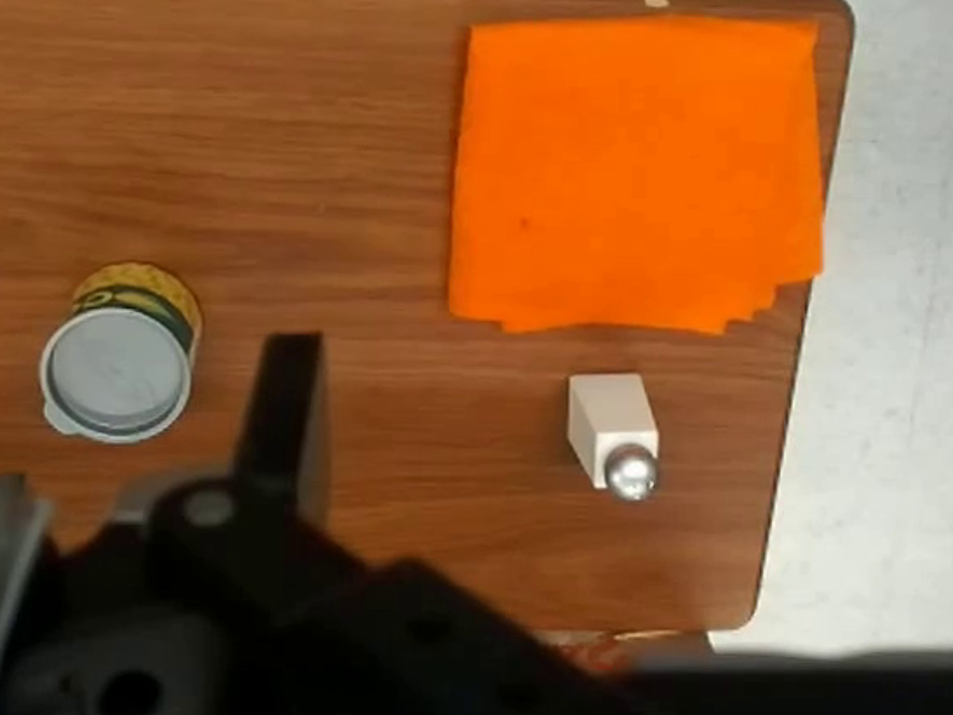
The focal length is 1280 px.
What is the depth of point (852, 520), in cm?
158.5
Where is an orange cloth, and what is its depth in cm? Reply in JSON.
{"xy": [638, 138], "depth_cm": 59.6}
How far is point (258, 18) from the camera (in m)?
0.571
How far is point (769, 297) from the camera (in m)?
0.636
